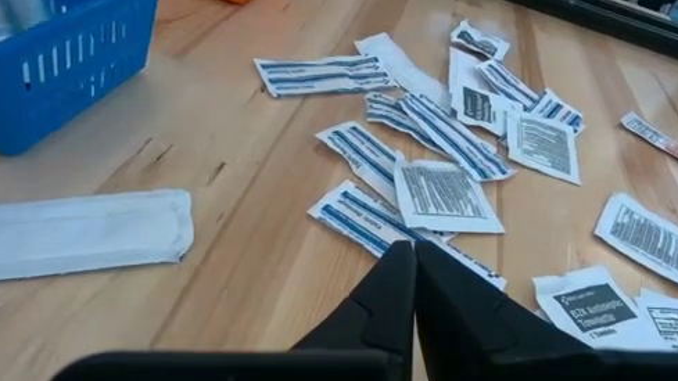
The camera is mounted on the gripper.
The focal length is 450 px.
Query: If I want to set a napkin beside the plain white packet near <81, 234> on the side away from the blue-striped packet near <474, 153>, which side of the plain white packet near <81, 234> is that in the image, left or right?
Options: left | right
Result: left
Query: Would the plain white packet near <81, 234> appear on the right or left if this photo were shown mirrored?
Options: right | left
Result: right
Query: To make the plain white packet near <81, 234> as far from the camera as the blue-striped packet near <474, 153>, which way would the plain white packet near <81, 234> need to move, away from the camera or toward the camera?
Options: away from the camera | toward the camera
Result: away from the camera
